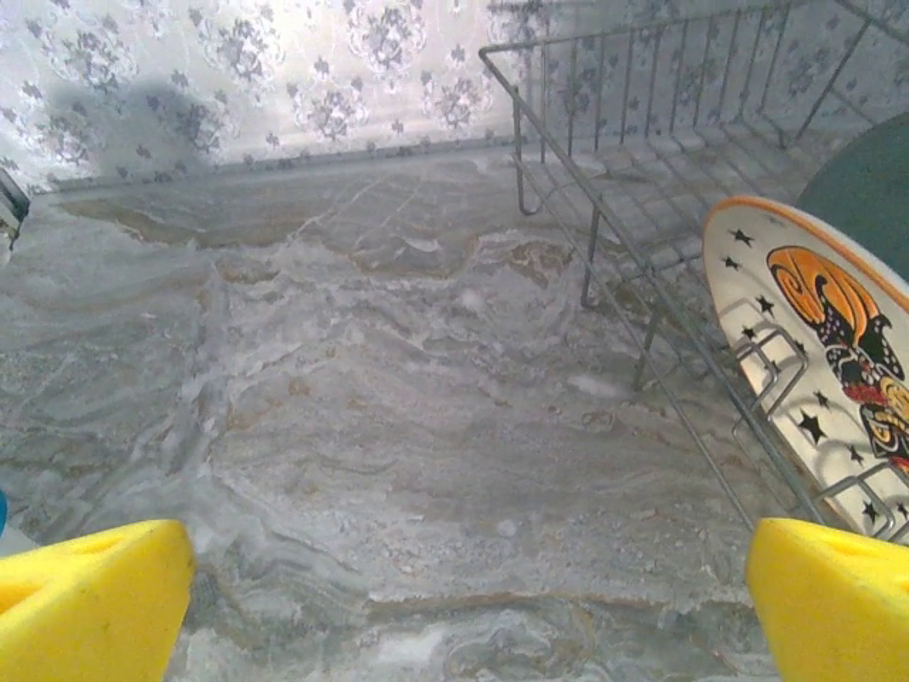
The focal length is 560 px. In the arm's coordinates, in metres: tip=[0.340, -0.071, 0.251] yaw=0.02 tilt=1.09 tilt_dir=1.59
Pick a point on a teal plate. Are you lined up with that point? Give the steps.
Teal plate: pixel (867, 171)
Spot straight below the gripper: below the image
Error right in the image: about 0.191 m
Error up in the image: about 0.198 m
Image right, in the arm's axes = (cos(yaw), sin(yaw)) = (cos(0.02), sin(0.02)) = (1.000, 0.020)
Image up, in the arm's axes = (-sin(yaw), cos(yaw)) = (-0.020, 1.000)
Move = error right * image right + error up * image up = 0.191 * (1.000, 0.020) + 0.198 * (-0.020, 1.000) = (0.187, 0.202) m
Goal = tip + move = (0.340, -0.071) + (0.187, 0.202) = (0.527, 0.131) m
Length of the move = sqrt(0.187^2 + 0.202^2) = 0.275 m
Lined up (within 0.02 m)? 0.275 >= 0.02, so no
